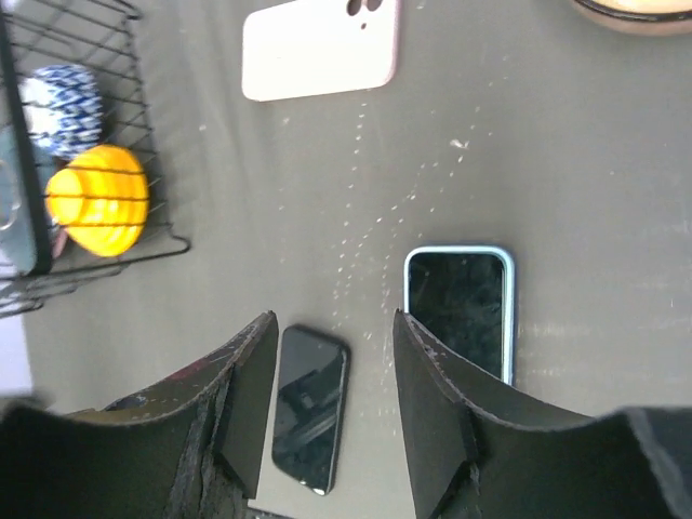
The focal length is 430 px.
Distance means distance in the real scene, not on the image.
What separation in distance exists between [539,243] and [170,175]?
386 mm

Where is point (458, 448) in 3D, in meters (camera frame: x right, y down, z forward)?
(0.018, 0.030, 0.068)

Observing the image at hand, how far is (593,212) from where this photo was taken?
0.838ft

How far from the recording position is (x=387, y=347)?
1.114 feet

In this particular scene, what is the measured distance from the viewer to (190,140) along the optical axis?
1.466ft

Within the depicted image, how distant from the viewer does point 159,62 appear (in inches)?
18.28

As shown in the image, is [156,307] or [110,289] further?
[110,289]

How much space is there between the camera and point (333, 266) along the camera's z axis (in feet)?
1.186

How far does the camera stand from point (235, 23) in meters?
0.401

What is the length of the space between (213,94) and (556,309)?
1.207ft

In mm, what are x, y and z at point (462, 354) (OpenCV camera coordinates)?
(81, 63, 294)

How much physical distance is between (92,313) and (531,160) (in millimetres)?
584

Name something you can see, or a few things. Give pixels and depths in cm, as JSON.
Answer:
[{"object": "case", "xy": [310, 406], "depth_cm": 37.7}]

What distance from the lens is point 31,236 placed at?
0.323 m

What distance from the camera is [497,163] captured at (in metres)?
0.283

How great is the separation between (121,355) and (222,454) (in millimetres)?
552

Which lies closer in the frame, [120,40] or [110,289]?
[120,40]

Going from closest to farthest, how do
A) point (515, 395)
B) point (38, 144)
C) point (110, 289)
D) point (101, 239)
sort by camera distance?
point (515, 395) → point (101, 239) → point (38, 144) → point (110, 289)
